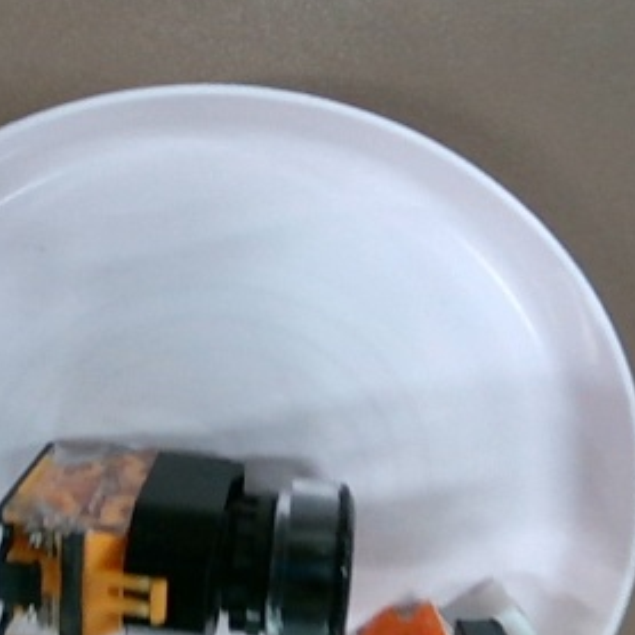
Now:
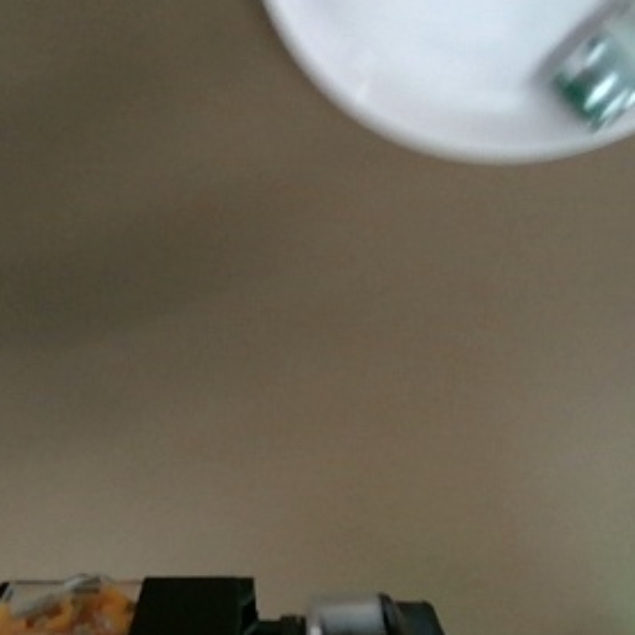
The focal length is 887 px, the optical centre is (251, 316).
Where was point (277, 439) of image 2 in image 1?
out of view
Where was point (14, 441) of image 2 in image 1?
out of view
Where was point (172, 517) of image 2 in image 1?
out of view
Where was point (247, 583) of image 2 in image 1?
on the gripper
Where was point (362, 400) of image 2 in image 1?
out of view
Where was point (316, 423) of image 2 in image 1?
out of view
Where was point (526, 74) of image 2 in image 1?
out of view
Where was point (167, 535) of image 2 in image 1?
out of view
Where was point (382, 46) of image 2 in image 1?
out of view
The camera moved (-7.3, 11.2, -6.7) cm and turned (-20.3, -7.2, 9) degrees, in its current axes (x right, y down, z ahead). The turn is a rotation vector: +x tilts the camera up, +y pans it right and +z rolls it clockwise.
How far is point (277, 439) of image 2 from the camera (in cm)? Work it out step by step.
In image 1: out of view, so can't triangulate
Estimated depth ≈ 41.0 cm
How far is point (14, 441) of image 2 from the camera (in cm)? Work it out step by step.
In image 1: out of view, so can't triangulate
Estimated depth ≈ 40.8 cm
